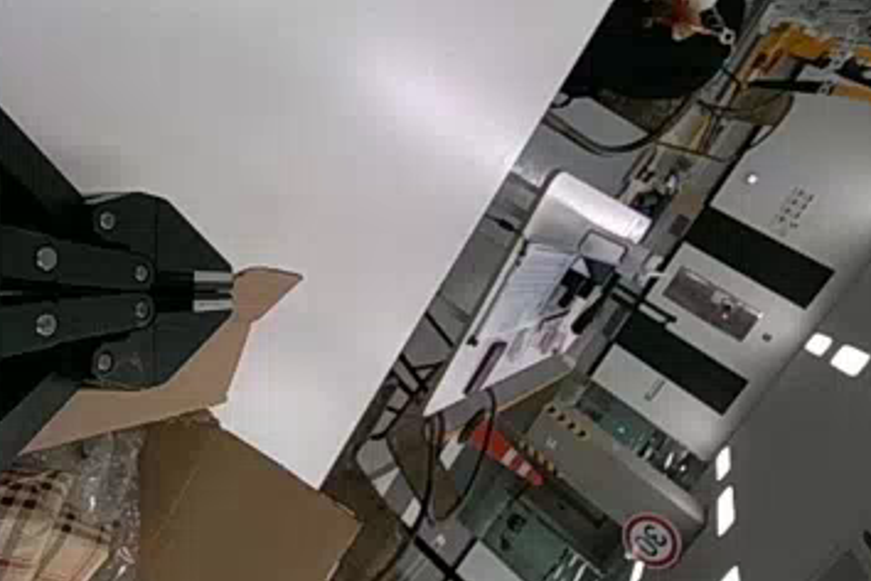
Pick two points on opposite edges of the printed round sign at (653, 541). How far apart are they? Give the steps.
True span ≈ 42.6 cm
Edge pixels: (626, 541), (680, 541)
Span in the image = 680 − 626 = 54 px
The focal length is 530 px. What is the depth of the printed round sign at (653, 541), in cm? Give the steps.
Distance = focal length × true span / span in the image = 530 × 42.6 / 54 = 418.1 cm
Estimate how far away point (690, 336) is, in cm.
940.4
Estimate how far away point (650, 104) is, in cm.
127.2
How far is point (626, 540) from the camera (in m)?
4.500
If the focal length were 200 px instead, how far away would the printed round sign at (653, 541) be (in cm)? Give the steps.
Distance = focal length × true span / span in the image = 200 × 42.6 / 54 = 157.8 cm
